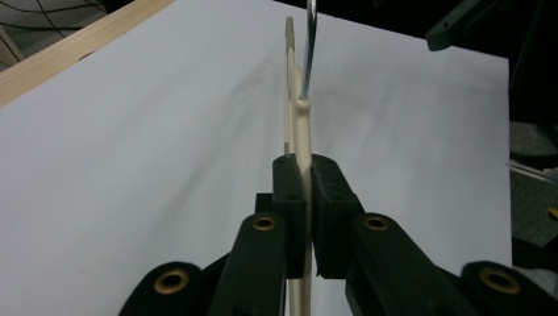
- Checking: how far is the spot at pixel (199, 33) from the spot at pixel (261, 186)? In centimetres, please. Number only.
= 26.8
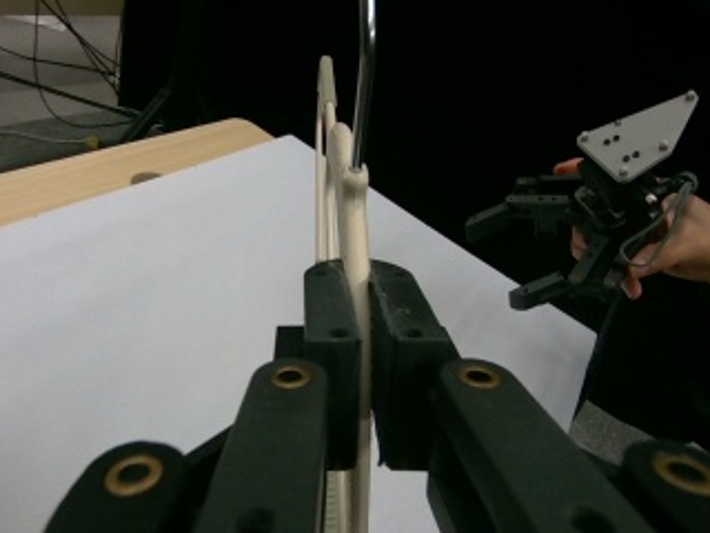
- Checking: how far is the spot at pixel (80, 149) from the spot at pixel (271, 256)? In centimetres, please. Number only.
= 136.2
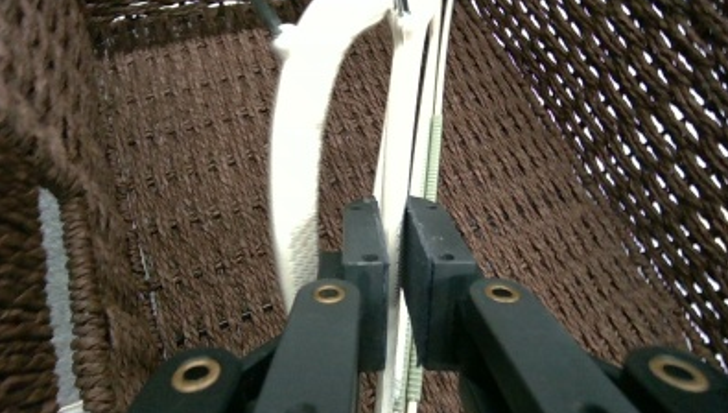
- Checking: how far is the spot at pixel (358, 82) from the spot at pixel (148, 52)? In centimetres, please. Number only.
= 12.5
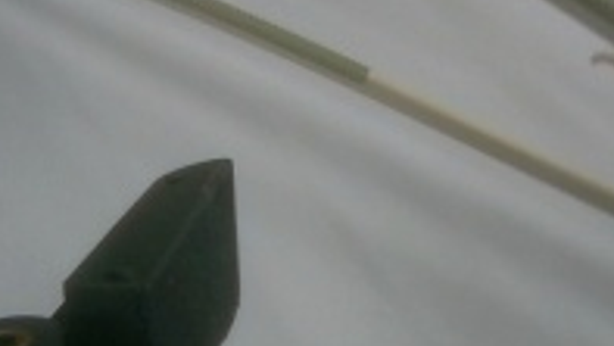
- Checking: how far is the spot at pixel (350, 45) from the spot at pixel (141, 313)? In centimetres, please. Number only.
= 20.7
